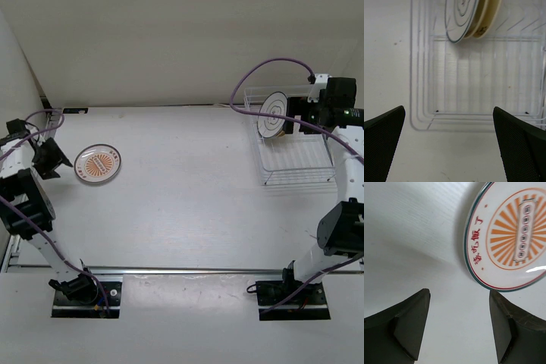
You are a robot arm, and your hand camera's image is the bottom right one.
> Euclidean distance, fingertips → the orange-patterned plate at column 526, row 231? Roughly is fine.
5 inches
